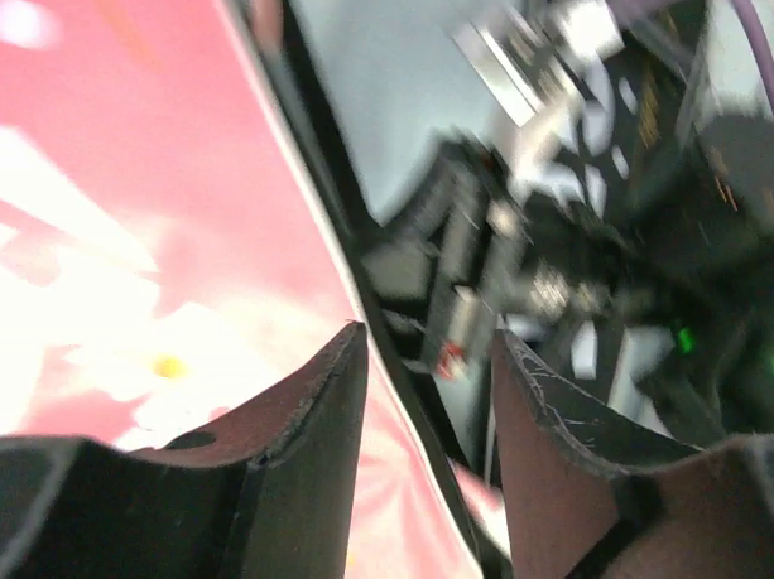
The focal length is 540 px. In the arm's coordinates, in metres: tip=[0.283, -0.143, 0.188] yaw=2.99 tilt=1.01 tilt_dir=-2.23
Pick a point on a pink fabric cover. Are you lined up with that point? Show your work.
Pink fabric cover: at (86, 226)
Spot straight below the gripper: (236, 301)
Offset right in the picture ≈ -0.063 m
Offset up in the picture ≈ 0.037 m
Picture right, in the arm's axes = (cos(yaw), sin(yaw)) = (cos(2.99), sin(2.99)) = (-0.989, 0.151)
Picture up, in the arm's axes = (-sin(yaw), cos(yaw)) = (-0.151, -0.989)
Move = offset right × picture right + offset up × picture up = -0.063 × (-0.989, 0.151) + 0.037 × (-0.151, -0.989) = (0.057, -0.046) m
Goal = tip + move = (0.283, -0.143) + (0.057, -0.046) = (0.340, -0.189) m
Length of the move = √(0.057² + (-0.046)²) = 0.073 m
Lined up (within 0.02 m)? 0.073 ≥ 0.02, so no
